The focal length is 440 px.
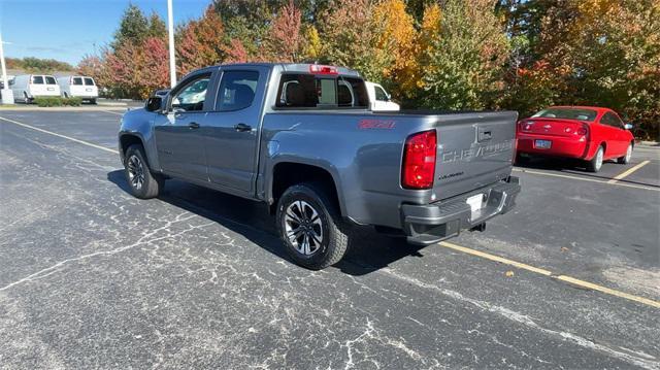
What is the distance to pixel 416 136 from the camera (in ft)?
10.4

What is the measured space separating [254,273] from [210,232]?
1.33m

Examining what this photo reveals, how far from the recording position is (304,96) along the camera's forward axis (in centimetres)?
469

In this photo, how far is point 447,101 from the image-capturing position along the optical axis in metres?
17.0

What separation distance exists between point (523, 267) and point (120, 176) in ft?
22.7

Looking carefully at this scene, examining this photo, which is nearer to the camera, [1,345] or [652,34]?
[1,345]

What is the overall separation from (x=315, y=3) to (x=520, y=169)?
3042 cm

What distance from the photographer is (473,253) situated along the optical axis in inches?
179

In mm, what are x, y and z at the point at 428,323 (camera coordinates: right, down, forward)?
(712, 999, 3160)

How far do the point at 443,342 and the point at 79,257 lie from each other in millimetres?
3490

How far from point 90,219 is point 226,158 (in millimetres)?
2166

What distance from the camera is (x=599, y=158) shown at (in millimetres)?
9344

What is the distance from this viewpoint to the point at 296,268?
13.4 feet

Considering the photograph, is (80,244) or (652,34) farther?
(652,34)

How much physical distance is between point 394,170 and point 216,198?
4.04m

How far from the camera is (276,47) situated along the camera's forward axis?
26672 millimetres

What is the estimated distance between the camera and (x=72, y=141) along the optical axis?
502 inches

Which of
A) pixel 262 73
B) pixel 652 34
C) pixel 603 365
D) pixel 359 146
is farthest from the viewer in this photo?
pixel 652 34

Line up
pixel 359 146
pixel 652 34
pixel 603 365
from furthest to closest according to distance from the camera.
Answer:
1. pixel 652 34
2. pixel 359 146
3. pixel 603 365

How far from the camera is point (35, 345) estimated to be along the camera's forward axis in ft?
9.23

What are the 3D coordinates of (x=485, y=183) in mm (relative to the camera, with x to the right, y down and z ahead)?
(1405, -9, 3959)

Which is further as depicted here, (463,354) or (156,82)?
(156,82)

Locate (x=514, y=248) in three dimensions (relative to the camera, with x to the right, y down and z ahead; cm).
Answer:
(197, 69, 469)
